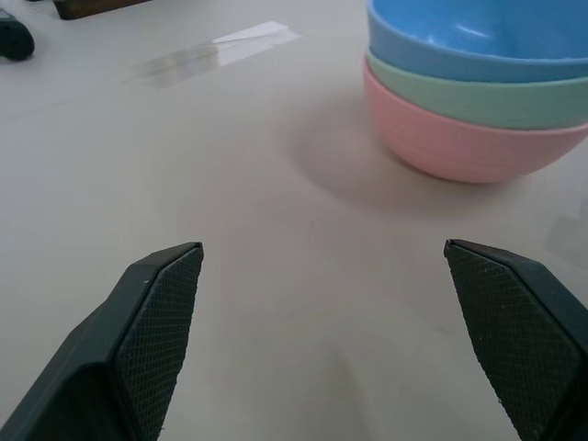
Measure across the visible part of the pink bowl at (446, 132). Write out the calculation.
Real size ≈ 9.9 cm
Edge pixels: (371, 112), (554, 161)
Size in pixels = √((554 − 371)² + (161 − 112)²) = 189 px
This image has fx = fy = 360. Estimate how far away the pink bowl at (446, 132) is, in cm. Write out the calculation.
Distance = focal length × real size / size in pixels = 360 × 9.9 / 189 = 18.9 cm
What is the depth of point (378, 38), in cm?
18.4
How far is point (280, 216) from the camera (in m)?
0.211
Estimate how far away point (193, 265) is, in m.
0.096
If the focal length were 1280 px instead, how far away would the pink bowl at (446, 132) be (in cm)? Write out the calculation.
Distance = focal length × real size / size in pixels = 1280 × 9.9 / 189 = 67.0 cm
